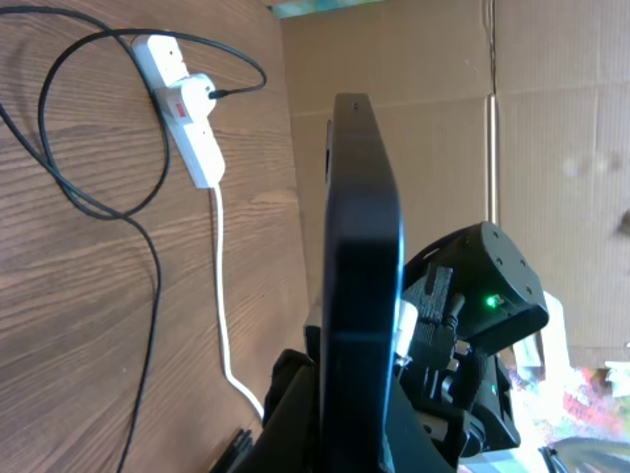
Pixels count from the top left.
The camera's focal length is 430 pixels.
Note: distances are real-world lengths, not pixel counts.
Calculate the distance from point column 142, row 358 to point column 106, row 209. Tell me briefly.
175 mm
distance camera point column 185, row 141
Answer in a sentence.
The depth is 563 mm.
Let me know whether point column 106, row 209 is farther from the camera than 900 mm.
no
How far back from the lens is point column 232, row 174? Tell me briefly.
Looks like 717 mm.
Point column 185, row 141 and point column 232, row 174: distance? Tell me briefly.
Looks like 159 mm.
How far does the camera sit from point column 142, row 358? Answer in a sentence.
It's 497 mm away.
